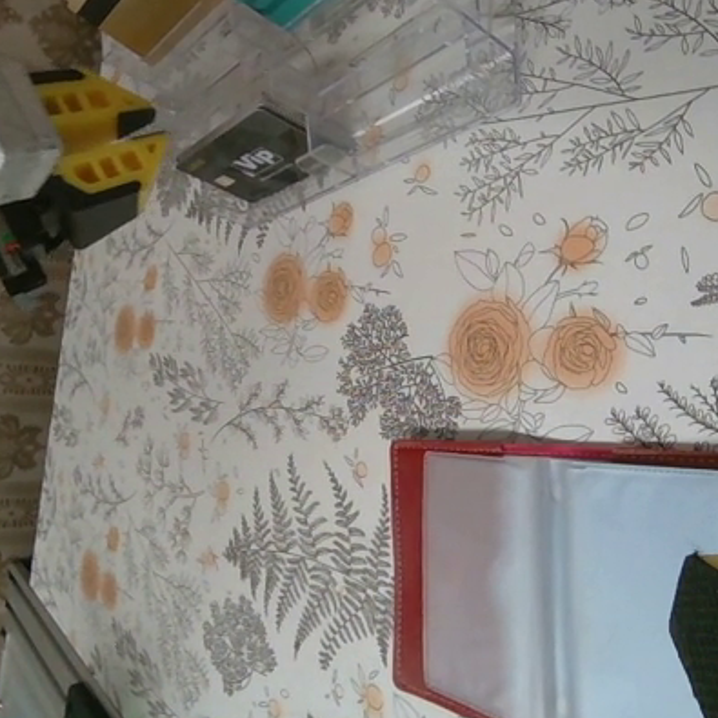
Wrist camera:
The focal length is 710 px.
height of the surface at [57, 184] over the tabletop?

Roughly 0.135 m.

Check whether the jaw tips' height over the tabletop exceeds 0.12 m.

Yes.

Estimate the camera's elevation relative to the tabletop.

Roughly 0.230 m.

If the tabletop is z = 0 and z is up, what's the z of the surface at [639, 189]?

Roughly 0.000 m.

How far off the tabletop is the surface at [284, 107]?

Roughly 0.044 m.

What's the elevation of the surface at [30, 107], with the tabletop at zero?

Roughly 0.163 m.

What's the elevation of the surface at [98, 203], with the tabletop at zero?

Roughly 0.117 m.

